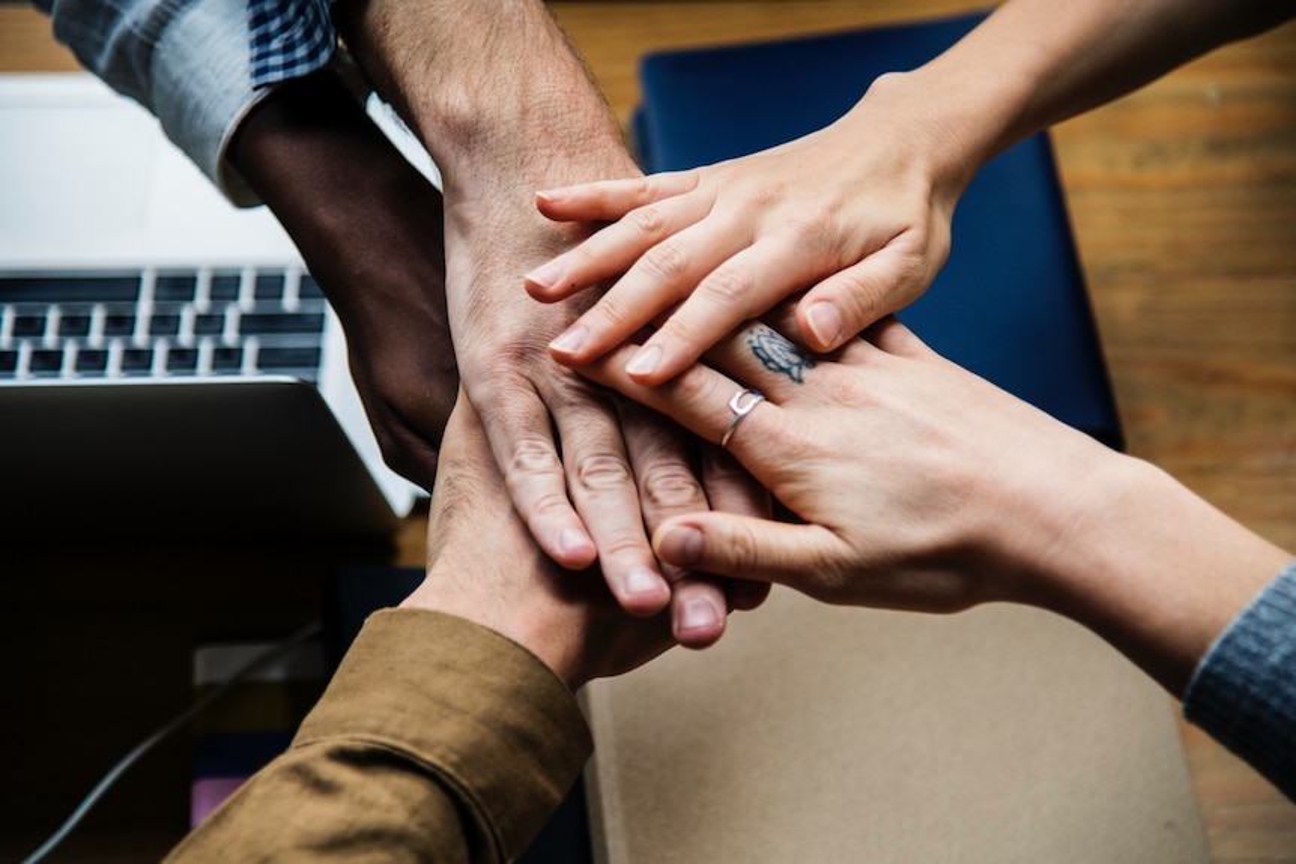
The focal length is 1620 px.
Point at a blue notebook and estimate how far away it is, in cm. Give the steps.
Position in the image: (994, 221)
Opposite edges: (683, 50), (1120, 428)
Span in the image = √((1120 − 683)² + (428 − 50)²) = 578 px
Real span ≈ 27.0 cm
Depth = focal length × real span / span in the image = 1620 × 27.0 / 578 = 75.7 cm
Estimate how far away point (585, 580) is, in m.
0.59
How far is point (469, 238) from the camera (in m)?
0.64
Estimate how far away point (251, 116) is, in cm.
66.7
